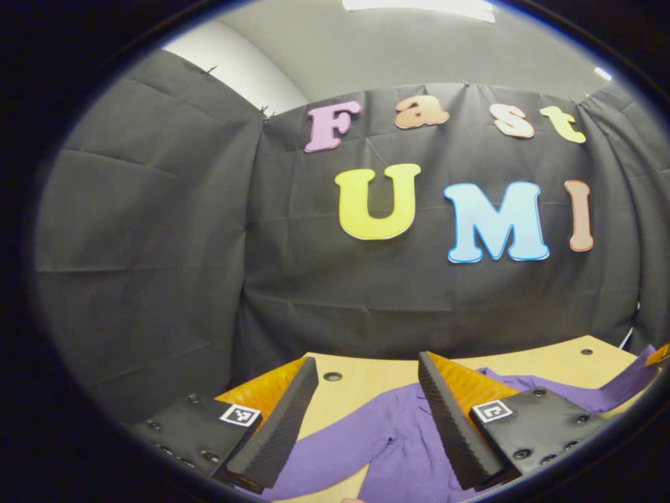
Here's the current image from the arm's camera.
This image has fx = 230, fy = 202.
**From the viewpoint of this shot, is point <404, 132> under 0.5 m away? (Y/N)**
N

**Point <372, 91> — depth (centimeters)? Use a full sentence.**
From the viewpoint of this photo, point <372, 91> is 97.9 cm away.

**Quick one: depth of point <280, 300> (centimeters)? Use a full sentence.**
The estimated depth of point <280, 300> from the camera is 98.9 cm.

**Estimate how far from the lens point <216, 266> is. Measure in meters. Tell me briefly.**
Point <216, 266> has a depth from the camera of 0.962 m.

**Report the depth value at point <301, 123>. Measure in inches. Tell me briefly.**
Looking through the camera, point <301, 123> is about 43.8 in away.

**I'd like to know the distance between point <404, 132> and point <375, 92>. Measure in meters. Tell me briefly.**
The distance from point <404, 132> to point <375, 92> is 0.455 m.

